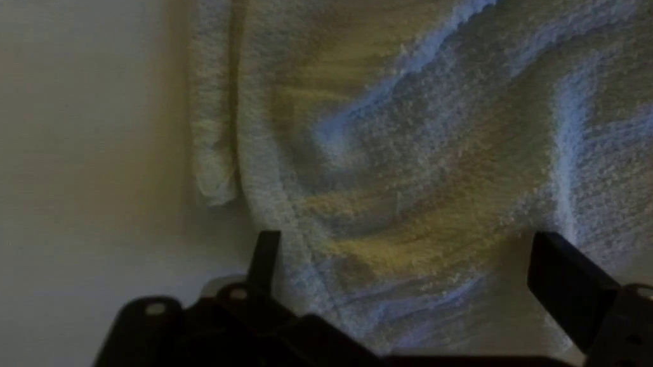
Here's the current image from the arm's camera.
range to the off-white towel near (419,109) (centimeters): 15.9
range to the point at (213,305) (centimeters): 11.3
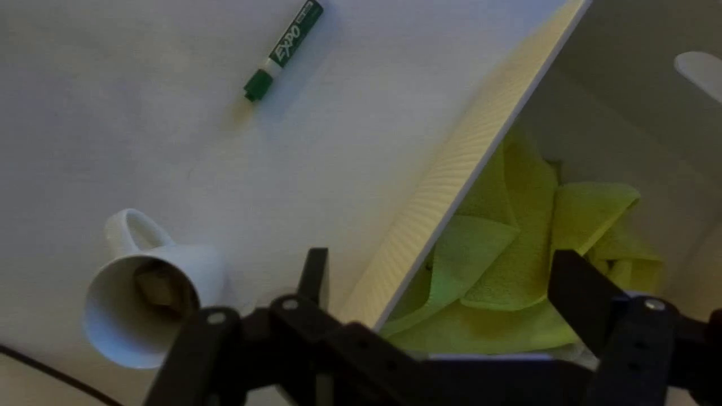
range to the point at (496,366) (centimeters): 9.3
range to the point at (353,26) (centimeters): 38.3
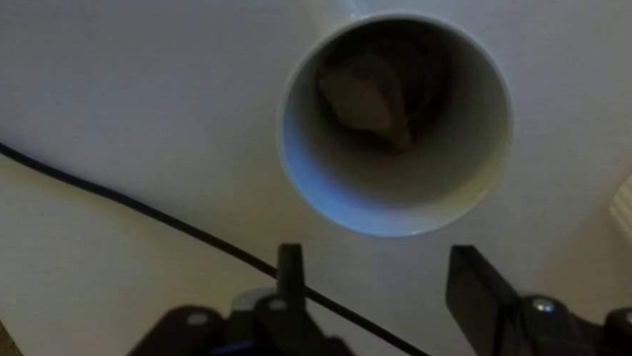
range to the mug near (394,210) (centimeters): 20.8
range to the point at (346,65) (centimeters): 25.6
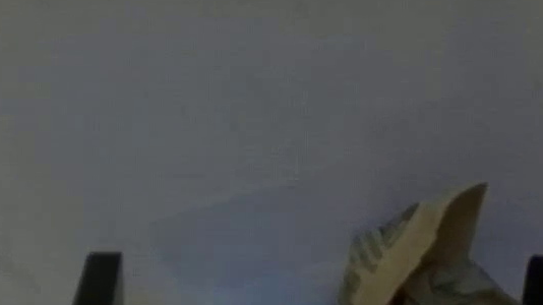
range to the point at (329,299) (centimeters): 18.1
range to the crumpled printed paper near (425,293) (centimeters): 15.5
